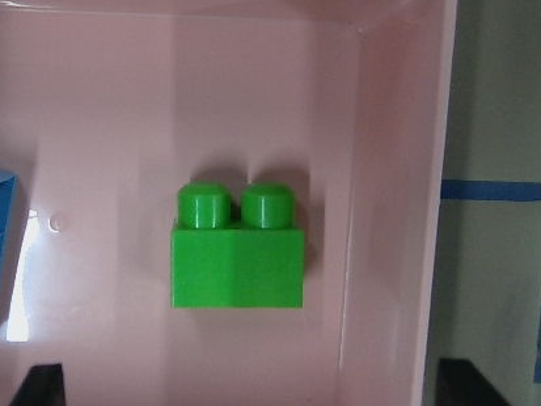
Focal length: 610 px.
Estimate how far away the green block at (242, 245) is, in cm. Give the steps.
Actual size ≈ 6.2 cm
Edge pixels: (172, 245), (303, 245)
Apparent size = 303 - 172 = 131 px
Distance = focal length · actual size / apparent size = 610 · 6.2 / 131 = 28.9 cm
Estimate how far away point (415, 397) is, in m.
0.221
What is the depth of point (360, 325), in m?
0.292
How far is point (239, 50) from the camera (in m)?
0.311
